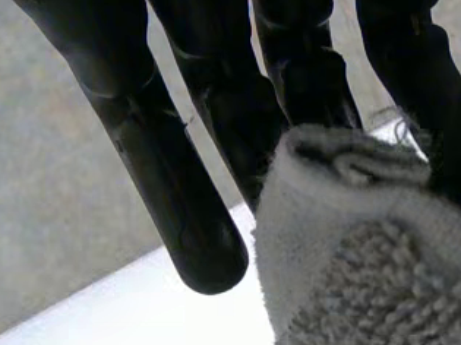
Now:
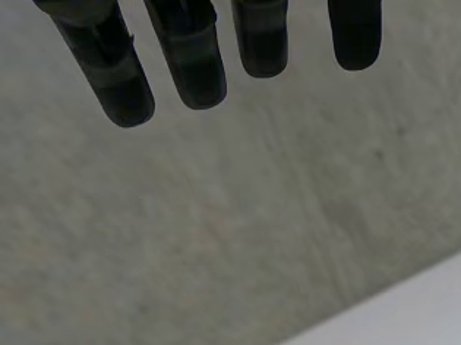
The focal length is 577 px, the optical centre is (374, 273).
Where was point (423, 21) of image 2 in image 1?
out of view
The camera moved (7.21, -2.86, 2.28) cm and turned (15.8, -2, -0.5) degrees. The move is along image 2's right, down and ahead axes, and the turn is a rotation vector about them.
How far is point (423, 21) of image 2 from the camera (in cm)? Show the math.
In image 1: out of view, so can't triangulate
Depth ≈ 68.3 cm
